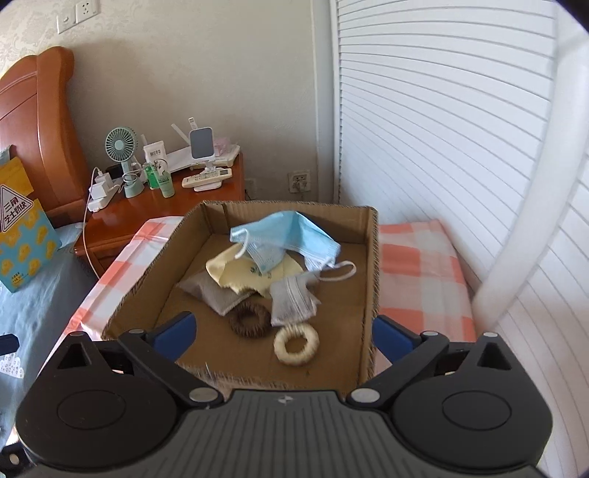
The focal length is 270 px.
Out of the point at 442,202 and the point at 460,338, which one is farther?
the point at 442,202

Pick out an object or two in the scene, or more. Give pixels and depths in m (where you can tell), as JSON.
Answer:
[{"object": "grey pouch", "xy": [212, 292], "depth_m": 0.300}, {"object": "cardboard box", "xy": [370, 257]}, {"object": "cream hair tie", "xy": [296, 346]}, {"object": "grey mask", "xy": [293, 300], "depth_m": 0.271}, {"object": "brown hair tie", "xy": [250, 320]}, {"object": "blue face mask", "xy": [284, 239], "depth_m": 0.356}]

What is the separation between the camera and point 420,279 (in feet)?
1.087

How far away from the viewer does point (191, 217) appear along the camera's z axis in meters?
0.373

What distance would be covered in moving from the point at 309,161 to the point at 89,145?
2.739 ft

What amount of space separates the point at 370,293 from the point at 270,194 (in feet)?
2.788

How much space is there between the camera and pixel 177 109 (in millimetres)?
766

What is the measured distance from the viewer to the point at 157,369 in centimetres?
6.4

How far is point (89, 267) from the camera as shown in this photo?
617 mm

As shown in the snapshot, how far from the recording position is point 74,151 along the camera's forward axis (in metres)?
0.619

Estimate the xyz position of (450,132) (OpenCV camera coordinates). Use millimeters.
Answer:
(253, -183, 335)

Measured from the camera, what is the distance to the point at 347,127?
76.5 cm

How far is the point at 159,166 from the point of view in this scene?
24.53 inches

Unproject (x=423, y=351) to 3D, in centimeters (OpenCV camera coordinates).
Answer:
(4.4, 3.1, 7.5)

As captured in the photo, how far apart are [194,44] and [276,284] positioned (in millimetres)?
804

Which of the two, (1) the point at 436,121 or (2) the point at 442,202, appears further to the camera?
(2) the point at 442,202

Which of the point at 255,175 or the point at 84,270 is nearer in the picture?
the point at 84,270

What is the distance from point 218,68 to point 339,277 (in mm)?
769
